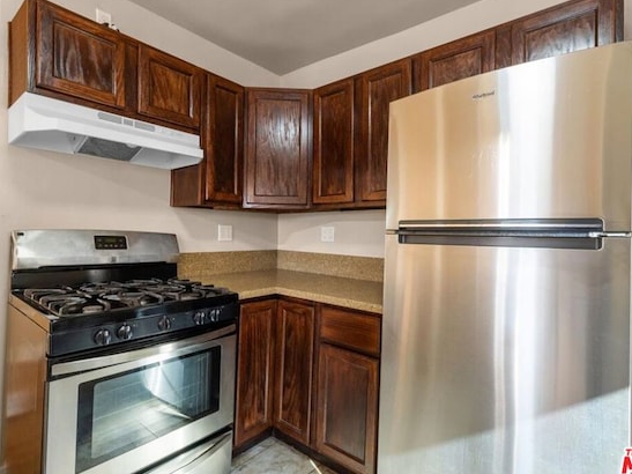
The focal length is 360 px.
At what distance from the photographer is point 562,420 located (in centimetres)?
116

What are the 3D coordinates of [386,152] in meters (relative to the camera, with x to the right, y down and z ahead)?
(0.38, -0.47, 1.97)

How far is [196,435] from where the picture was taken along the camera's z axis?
160 cm

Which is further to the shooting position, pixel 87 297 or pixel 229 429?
pixel 229 429

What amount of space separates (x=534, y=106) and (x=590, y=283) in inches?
23.6

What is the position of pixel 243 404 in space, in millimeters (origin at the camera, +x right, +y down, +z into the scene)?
(-403, 920, 1941)

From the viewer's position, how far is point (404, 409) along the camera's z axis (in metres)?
1.50

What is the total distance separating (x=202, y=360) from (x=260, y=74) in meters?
2.30

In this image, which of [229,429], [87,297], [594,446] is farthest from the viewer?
[229,429]

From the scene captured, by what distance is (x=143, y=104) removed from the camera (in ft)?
5.94

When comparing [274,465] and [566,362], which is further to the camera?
[274,465]

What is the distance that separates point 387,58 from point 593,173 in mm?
1696

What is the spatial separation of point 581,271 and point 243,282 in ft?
5.43

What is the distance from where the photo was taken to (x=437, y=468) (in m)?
1.40

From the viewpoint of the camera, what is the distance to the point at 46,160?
1.74m

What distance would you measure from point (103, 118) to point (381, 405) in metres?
1.80

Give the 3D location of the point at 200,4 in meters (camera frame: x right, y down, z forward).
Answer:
(-0.69, -1.38, 2.10)

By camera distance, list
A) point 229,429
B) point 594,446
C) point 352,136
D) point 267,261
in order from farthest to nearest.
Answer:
1. point 267,261
2. point 352,136
3. point 229,429
4. point 594,446

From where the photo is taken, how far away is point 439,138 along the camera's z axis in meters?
1.43

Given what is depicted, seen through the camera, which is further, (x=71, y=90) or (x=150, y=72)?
(x=150, y=72)

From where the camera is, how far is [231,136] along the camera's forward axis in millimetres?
2245

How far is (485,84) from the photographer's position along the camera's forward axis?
1312 millimetres

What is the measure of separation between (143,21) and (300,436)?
2612mm
